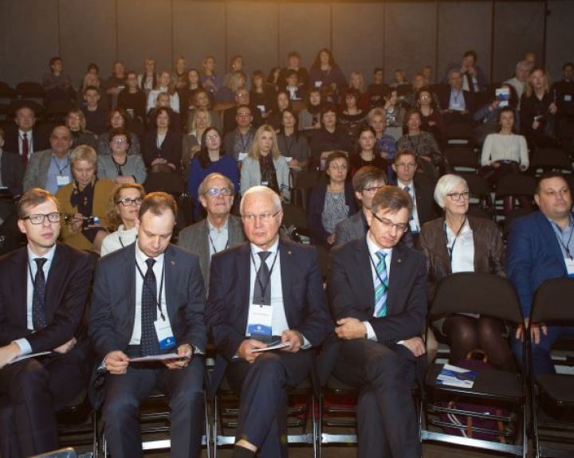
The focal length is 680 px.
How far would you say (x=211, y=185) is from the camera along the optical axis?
14.7 ft

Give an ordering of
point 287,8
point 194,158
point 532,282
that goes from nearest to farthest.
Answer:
point 532,282, point 194,158, point 287,8

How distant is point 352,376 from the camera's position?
354 cm

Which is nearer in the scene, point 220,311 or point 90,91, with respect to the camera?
point 220,311

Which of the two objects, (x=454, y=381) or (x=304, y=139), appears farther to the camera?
(x=304, y=139)

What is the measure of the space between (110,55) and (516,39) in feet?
27.3

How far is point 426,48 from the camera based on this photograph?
1424 centimetres

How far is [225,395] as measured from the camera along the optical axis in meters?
3.69

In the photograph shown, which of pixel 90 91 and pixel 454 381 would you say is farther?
pixel 90 91

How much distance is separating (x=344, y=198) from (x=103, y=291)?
2921 mm

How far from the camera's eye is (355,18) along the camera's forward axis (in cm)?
1426

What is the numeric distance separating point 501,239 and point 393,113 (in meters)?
5.34

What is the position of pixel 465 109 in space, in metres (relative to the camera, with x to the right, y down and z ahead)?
(2.77, -1.86, 10.58)

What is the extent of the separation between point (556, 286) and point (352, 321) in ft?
3.95

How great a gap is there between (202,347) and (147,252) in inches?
22.7

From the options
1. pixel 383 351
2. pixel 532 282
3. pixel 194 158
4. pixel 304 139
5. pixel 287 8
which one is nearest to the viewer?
pixel 383 351

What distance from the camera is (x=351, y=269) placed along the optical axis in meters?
3.76

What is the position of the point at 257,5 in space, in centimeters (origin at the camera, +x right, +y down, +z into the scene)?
(-61, -466, 1415)

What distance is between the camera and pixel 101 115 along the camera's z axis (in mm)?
9648

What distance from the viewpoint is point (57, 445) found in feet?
10.6

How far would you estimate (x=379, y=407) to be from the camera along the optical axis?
3.29 meters

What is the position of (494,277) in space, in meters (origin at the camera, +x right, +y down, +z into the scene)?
(1.21, 0.28, 3.96)

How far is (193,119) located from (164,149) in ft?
1.98
